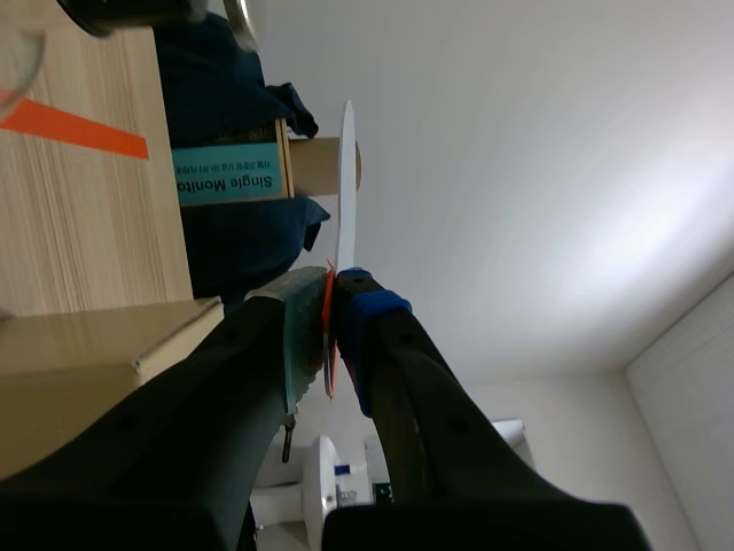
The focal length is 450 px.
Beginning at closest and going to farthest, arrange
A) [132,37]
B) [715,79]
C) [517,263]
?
[132,37], [715,79], [517,263]

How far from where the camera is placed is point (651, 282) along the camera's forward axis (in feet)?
5.862

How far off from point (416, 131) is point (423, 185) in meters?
0.188

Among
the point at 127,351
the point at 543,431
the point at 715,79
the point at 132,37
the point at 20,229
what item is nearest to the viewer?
the point at 127,351

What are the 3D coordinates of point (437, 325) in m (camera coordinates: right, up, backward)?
(0.274, -0.229, -1.956)

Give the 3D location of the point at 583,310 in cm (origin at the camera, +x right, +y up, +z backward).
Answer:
(90.8, -16.4, -194.3)

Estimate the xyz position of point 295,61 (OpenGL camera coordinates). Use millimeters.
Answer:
(-168, 449, -949)

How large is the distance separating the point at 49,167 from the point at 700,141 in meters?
1.472

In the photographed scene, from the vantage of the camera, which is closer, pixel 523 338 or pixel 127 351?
pixel 127 351

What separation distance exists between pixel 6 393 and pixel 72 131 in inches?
9.02

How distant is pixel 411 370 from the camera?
0.262 feet

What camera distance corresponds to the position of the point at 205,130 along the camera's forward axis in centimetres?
51.4

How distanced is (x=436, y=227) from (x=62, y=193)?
1.216 metres

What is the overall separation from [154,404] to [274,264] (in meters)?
0.528

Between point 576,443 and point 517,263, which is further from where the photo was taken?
point 576,443

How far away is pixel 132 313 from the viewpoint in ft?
0.708

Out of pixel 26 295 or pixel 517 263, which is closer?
pixel 26 295

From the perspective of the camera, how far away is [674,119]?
3.760 feet

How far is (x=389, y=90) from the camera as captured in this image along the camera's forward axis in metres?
1.018

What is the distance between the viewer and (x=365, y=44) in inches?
36.62

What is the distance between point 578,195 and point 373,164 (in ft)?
2.094

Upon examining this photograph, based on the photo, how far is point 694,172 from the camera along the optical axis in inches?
51.38

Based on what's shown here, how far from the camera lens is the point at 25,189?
24.9 cm
